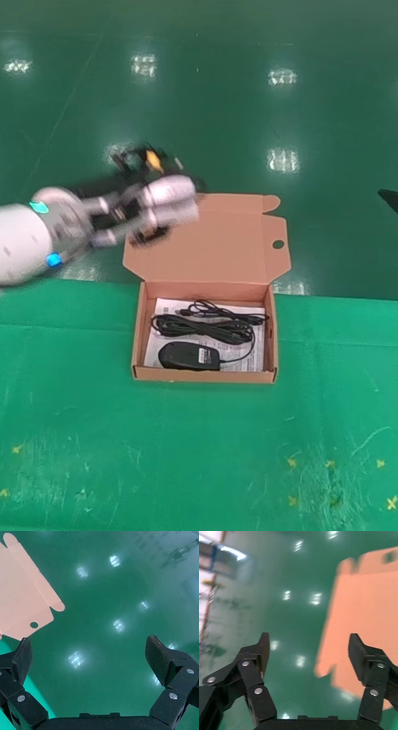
farther from camera: the point at (168, 666) than the point at (63, 670)? Yes or no?
No
Need the closer of the point at (171, 664) and the point at (94, 543) to the camera.
The point at (171, 664)
From where this photo was taken, how far away is the point at (109, 566)?
911 millimeters
depth of the point at (121, 590)
903 millimeters
Please report the distance between the lens and the point at (42, 562).
669 millimeters
Please estimate how far the point at (63, 670) lies from the point at (121, 590).
514 millimeters
